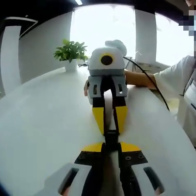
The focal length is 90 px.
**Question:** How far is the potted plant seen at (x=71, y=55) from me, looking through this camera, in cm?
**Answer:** 75.4

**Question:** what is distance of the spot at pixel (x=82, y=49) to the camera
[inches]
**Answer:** 31.1

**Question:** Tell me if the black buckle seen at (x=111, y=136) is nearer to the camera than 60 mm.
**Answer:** no

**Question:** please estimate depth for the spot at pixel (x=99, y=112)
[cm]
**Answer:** 14.9

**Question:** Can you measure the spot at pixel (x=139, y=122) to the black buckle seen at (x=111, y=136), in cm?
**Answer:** 7.4

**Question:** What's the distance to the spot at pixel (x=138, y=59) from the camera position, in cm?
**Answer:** 195.6

